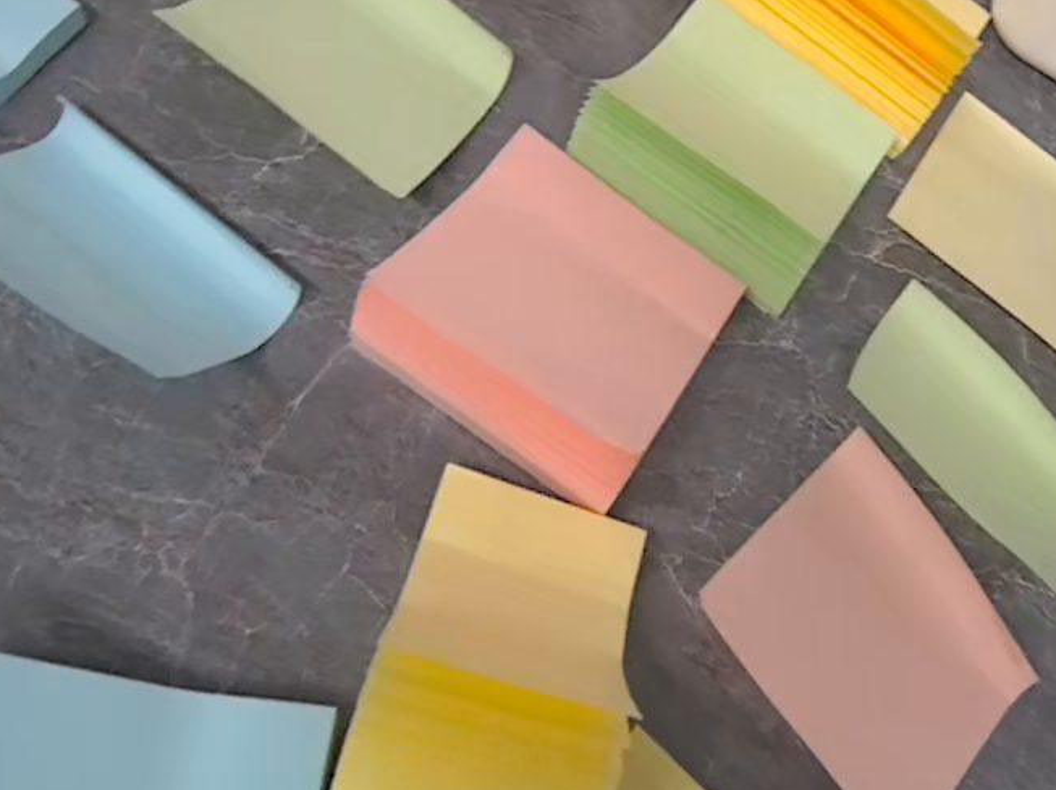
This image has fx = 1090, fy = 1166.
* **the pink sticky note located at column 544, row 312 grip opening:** 3.1 inches
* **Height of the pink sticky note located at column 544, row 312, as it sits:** 1.2 inches
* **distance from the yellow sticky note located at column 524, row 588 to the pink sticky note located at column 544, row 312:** 2.7 inches
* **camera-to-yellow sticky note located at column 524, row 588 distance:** 10.4 inches
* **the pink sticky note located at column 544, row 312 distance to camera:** 11.4 inches
